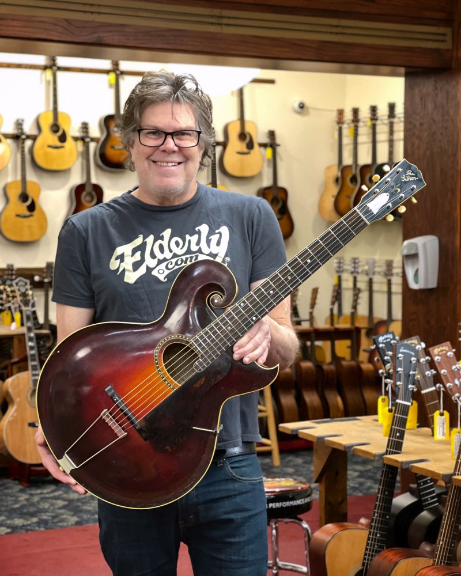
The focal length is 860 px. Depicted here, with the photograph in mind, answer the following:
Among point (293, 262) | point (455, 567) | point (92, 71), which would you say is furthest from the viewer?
point (92, 71)

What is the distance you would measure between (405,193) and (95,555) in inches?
120

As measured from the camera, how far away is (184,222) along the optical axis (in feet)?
6.14

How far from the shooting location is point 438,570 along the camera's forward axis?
266 cm

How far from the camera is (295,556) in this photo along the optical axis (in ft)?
13.6

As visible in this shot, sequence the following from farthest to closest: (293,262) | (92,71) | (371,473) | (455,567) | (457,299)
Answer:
(92,71), (371,473), (457,299), (455,567), (293,262)

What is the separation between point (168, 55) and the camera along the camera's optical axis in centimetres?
353

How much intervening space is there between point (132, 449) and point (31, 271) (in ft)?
16.9

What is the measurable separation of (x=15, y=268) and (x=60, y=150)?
3.23ft

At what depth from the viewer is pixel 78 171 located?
22.7ft

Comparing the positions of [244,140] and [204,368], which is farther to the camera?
[244,140]

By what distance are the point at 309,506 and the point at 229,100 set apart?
4618 mm

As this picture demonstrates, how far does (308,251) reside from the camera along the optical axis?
1705 millimetres

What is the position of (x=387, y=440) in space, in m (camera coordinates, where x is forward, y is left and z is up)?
(3.16, -0.58, -0.56)

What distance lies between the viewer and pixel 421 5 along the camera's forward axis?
388 centimetres

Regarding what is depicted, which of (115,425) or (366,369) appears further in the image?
(366,369)

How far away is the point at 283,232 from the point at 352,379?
1.55 m

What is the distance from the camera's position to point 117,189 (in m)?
7.03

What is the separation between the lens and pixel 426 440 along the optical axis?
3.29m

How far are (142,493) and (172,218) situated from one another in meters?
0.58

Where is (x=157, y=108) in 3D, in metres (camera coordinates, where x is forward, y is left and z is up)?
(1.79, 0.15, 0.37)

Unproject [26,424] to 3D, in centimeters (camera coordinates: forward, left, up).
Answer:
(542, 128, -86)

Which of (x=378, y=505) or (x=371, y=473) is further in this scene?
(x=371, y=473)
